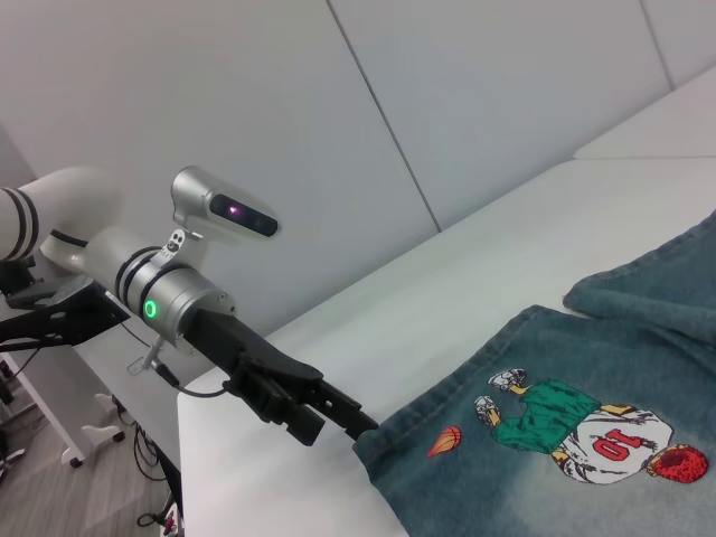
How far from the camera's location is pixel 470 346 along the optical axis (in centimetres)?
56.8

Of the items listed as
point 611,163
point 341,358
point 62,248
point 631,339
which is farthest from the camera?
point 611,163

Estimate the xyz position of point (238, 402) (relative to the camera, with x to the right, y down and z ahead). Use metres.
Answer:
(-0.133, 0.140, 0.718)

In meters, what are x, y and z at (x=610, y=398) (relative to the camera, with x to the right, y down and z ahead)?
(0.146, 0.077, 0.408)

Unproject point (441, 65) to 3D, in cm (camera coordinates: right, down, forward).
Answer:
(9.7, -26.1, 86.6)

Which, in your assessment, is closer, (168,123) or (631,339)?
(631,339)

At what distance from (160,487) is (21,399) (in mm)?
2277

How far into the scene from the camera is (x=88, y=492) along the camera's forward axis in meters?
2.76

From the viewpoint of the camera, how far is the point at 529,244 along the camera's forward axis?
706 mm

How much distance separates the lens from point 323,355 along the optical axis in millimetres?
714

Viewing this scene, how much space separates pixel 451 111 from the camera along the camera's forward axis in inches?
34.78

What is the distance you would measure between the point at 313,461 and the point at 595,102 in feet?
2.14

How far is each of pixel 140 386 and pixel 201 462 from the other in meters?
1.21

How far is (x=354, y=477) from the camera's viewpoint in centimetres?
48.2

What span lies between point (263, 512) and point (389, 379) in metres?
0.15

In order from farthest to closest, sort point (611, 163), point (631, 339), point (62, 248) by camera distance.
point (611, 163) → point (62, 248) → point (631, 339)

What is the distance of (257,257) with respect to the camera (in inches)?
34.18

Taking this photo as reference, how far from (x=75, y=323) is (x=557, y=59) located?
140.7 centimetres

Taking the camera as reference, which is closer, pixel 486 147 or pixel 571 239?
pixel 571 239

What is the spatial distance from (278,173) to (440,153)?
0.22 metres

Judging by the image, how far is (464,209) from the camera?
92.1 centimetres

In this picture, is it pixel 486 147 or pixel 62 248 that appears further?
pixel 486 147

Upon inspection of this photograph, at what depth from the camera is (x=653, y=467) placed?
1.131ft
